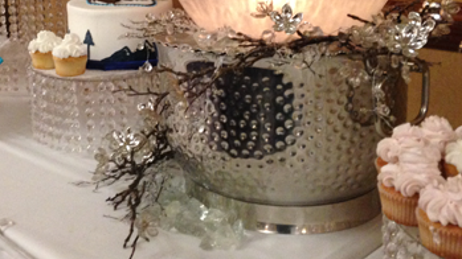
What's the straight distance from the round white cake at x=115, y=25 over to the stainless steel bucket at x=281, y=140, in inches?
17.1 inches
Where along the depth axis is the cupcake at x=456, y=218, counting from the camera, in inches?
33.8 inches
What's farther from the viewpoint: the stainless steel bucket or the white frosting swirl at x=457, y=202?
the stainless steel bucket
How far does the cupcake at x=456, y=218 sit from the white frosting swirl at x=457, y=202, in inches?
0.6 inches
